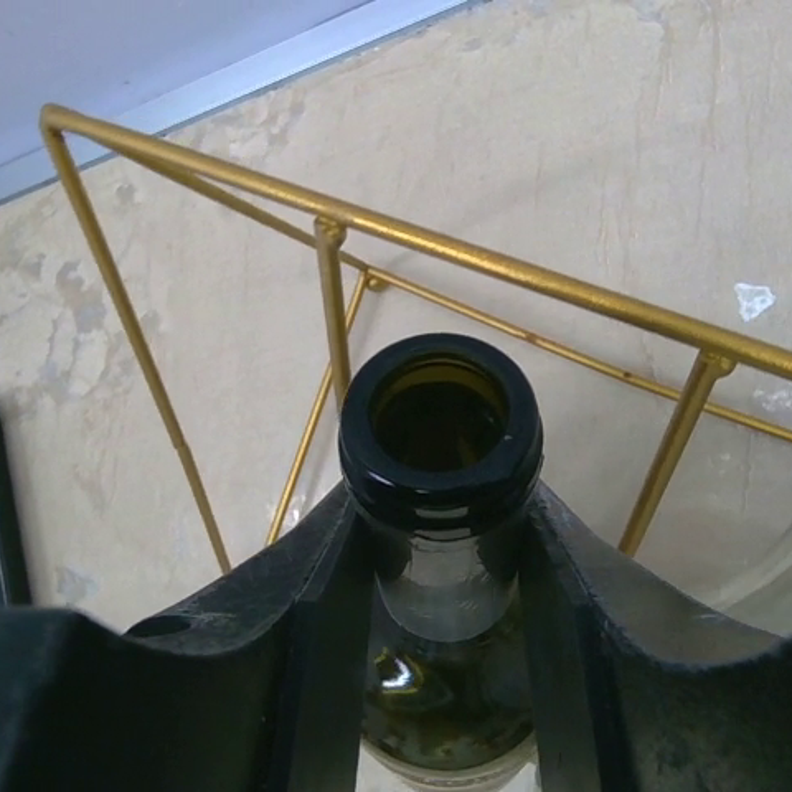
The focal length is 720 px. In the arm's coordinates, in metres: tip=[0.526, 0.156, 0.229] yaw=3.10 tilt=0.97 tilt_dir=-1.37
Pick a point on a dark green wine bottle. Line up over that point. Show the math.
Dark green wine bottle: at (441, 479)
Where the gripper would land: (444, 532)
Error right in the image ≈ 0.015 m
Error up in the image ≈ 0.011 m
Image right, in the arm's axes = (cos(yaw), sin(yaw)) = (cos(3.10), sin(3.10)) = (-0.999, 0.042)
Image up, in the arm's axes = (-sin(yaw), cos(yaw)) = (-0.042, -0.999)
Move = error right × image right + error up × image up = 0.015 × (-0.999, 0.042) + 0.011 × (-0.042, -0.999) = (-0.015, -0.010) m
Target = tip + move = (0.526, 0.156) + (-0.015, -0.010) = (0.511, 0.146) m
Length of the move = √((-0.015)² + (-0.010)²) = 0.018 m
Lined up before moving (within 0.02 m)? 0.018 < 0.02, so yes
